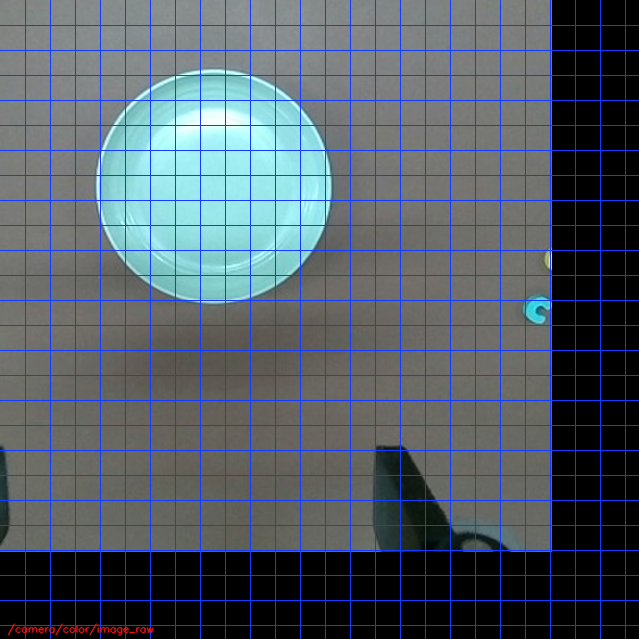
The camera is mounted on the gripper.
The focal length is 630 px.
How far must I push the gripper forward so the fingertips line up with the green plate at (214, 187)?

Approximately 387 millimeters

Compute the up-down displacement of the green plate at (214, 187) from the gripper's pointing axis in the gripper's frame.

61 millimeters up

